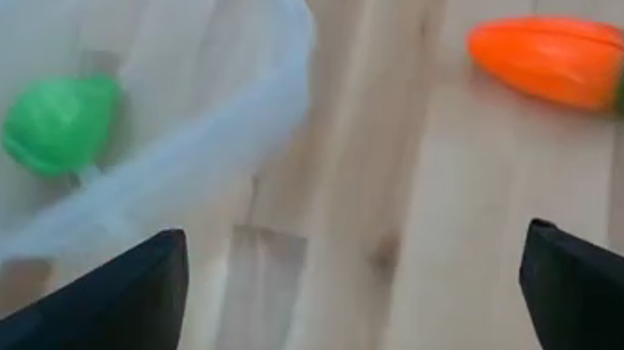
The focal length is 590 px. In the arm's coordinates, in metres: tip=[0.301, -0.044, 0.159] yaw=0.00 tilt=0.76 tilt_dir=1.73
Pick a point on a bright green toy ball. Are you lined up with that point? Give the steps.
Bright green toy ball: at (60, 118)
Spot straight below the gripper: (377, 336)
Offset right in the image ≈ -0.145 m
Offset up in the image ≈ 0.098 m
Image right, in the arm's axes = (cos(yaw), sin(yaw)) = (cos(0.00), sin(0.00)) = (1.000, 0.000)
Image up, in the arm's axes = (-sin(yaw), cos(yaw)) = (0.000, 1.000)
Move = offset right * image right + offset up * image up = -0.145 * (1.000, 0.000) + 0.098 * (0.000, 1.000) = (-0.145, 0.098) m
Target = tip + move = (0.301, -0.044) + (-0.145, 0.098) = (0.156, 0.054) m
Distance to move = sqrt((-0.145)^2 + 0.098^2) = 0.175 m
Lined up (within 0.02 m)? 0.175 >= 0.02, so no
